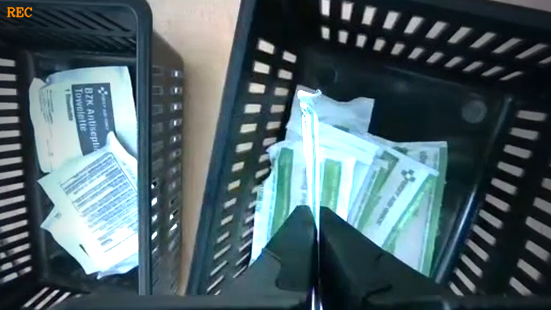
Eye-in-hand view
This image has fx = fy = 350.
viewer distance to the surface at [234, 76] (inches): 4.1
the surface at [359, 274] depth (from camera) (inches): 2.5
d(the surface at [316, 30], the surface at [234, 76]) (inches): 1.8
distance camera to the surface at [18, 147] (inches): 7.1
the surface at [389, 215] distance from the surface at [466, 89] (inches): 2.4
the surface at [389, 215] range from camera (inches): 5.6
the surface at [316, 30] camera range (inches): 5.2
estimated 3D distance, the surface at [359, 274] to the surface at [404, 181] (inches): 3.3
